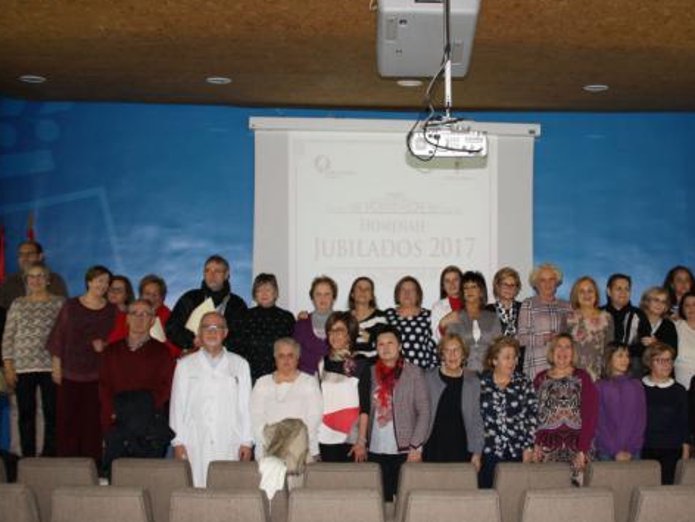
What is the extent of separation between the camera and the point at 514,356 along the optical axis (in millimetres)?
5311

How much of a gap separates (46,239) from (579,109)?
18.1 ft

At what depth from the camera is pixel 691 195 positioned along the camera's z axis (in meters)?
9.14

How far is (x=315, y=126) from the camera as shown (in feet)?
28.4

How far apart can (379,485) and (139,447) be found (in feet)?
7.03

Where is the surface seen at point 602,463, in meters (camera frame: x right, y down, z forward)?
(1.24, 0.98, 4.17)

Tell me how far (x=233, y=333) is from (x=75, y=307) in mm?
1138

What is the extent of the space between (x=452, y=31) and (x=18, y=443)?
184 inches

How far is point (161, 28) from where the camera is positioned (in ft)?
20.7

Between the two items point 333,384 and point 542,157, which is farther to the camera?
point 542,157

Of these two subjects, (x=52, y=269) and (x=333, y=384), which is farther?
(x=52, y=269)

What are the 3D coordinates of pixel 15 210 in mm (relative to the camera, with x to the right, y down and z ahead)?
(-3207, -488, 8757)

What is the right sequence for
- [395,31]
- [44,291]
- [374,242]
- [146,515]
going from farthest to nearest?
[374,242] > [44,291] > [395,31] > [146,515]

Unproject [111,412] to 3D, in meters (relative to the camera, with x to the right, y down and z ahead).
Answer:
(-1.52, 0.97, 5.74)

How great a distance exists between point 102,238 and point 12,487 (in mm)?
5634

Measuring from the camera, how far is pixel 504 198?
28.7 ft

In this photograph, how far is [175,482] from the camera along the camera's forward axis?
4139mm

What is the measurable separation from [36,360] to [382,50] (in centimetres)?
342

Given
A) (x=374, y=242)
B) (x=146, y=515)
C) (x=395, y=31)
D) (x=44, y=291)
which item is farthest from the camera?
(x=374, y=242)

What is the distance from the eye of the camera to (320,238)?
8.68m

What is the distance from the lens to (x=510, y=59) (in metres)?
7.00

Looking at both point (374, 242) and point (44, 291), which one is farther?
point (374, 242)

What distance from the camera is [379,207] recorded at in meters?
8.74
